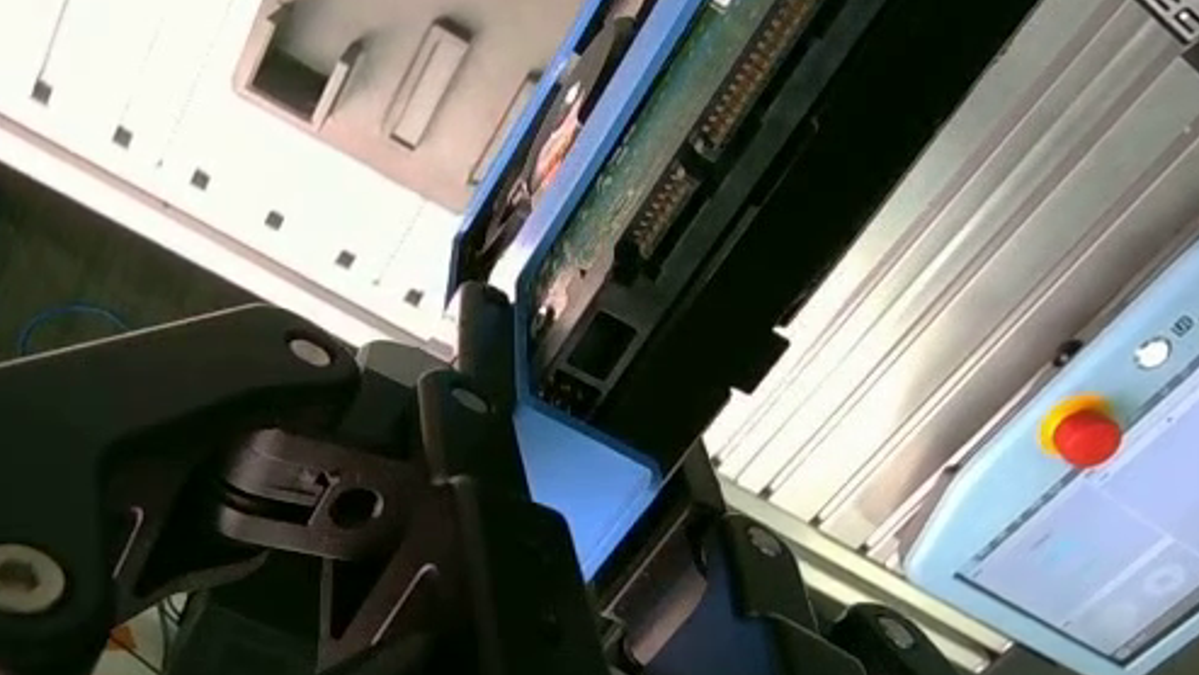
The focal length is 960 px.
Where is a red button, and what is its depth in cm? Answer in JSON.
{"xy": [1088, 438], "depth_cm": 47.5}
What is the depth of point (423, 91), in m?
0.43
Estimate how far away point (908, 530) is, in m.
0.55
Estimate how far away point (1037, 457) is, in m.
0.51
